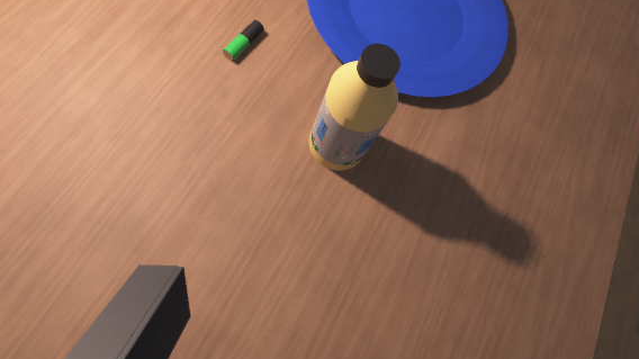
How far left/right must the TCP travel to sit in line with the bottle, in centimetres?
2.3 centimetres left
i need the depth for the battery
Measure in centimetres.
49.7 centimetres
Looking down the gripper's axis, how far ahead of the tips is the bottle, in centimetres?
26.9 centimetres
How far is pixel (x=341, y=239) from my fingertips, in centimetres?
34.6 centimetres
